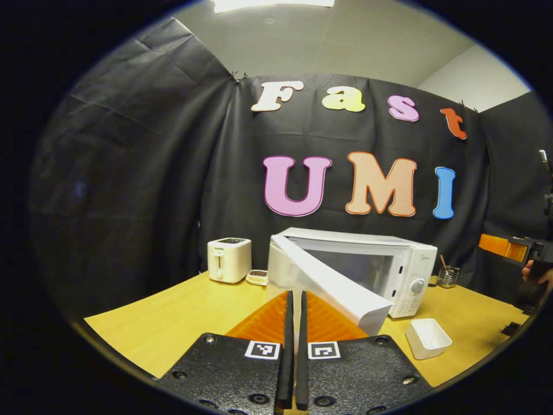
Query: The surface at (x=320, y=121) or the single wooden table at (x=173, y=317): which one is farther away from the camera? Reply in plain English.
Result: That would be the surface at (x=320, y=121).
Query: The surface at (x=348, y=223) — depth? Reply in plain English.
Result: It's 71.1 cm away.
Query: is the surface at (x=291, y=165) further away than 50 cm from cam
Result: Yes
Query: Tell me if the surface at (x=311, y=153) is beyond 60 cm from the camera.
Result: Yes
